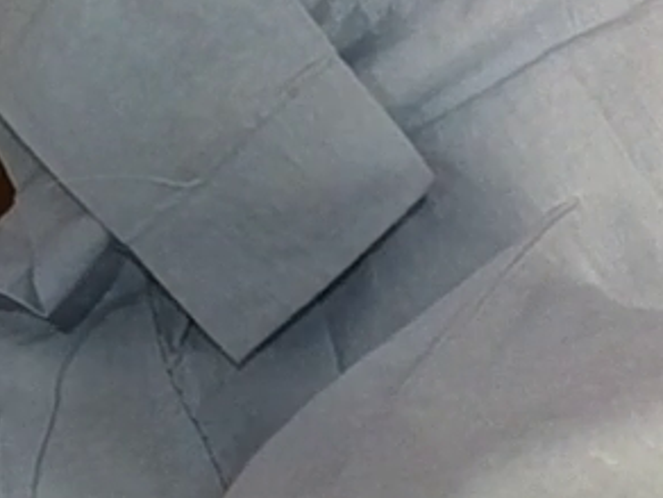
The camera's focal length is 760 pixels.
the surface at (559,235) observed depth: 27 cm.
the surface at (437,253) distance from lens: 28 cm.
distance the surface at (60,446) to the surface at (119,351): 5 cm.
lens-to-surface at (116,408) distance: 28 cm.
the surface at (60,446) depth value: 28 cm.
